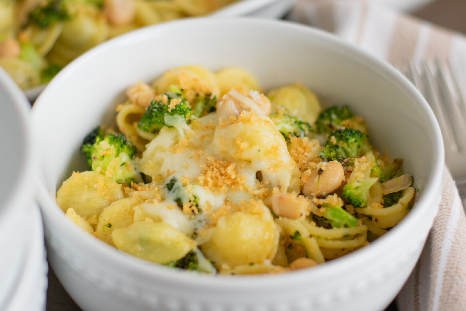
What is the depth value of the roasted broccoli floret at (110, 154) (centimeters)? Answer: 23.7
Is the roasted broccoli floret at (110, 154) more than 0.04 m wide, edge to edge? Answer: no
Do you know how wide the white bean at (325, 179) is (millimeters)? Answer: 9
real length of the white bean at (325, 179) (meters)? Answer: 0.017
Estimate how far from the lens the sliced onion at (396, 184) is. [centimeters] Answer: 23.2
